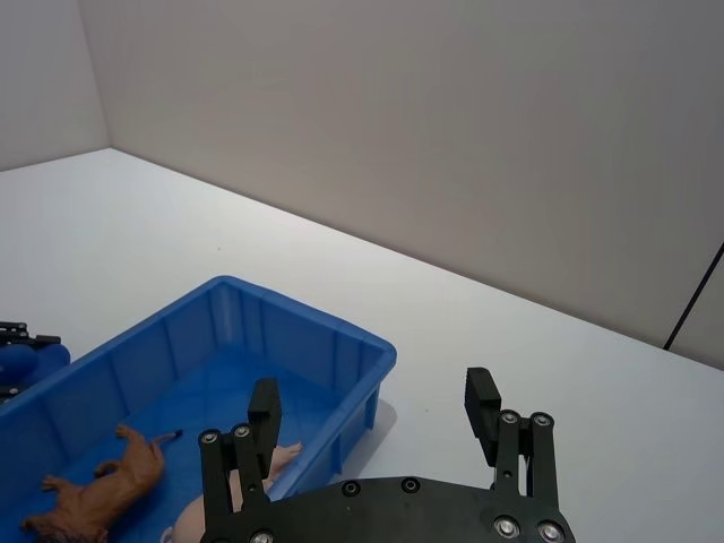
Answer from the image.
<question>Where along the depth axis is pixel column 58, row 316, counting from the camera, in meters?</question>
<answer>0.446</answer>
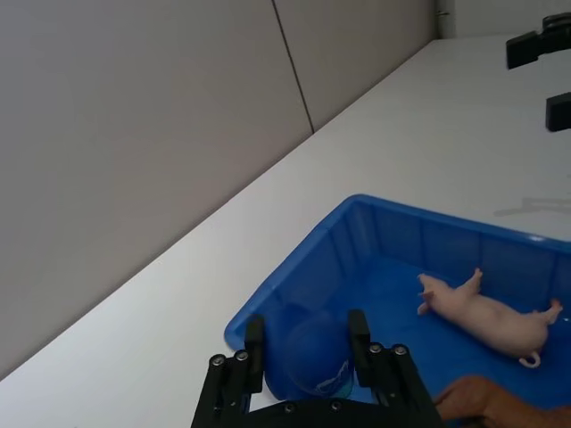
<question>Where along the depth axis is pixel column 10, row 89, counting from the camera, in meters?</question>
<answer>0.340</answer>
